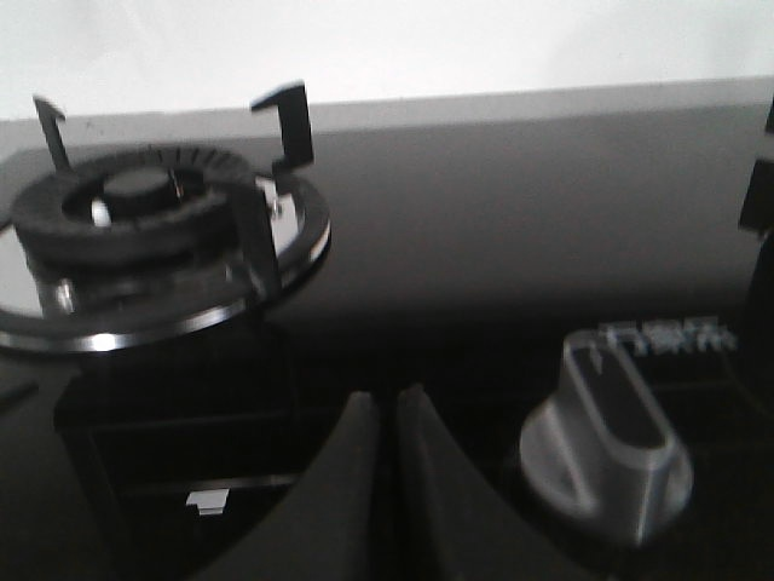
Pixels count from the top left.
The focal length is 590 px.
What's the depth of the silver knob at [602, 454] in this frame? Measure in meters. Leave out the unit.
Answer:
0.14
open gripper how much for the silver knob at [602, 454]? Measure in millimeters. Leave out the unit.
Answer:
38
